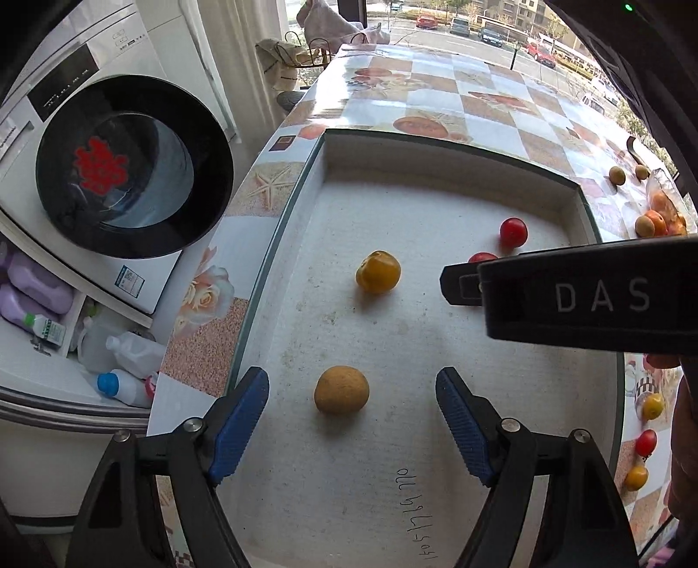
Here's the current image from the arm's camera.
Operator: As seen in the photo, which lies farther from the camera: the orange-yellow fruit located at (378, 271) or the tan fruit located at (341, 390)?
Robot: the orange-yellow fruit
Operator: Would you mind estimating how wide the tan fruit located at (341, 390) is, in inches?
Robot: approx. 1.0 inches
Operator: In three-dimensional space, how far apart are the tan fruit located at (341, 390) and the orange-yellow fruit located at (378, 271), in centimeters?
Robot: approx. 6.1 centimeters
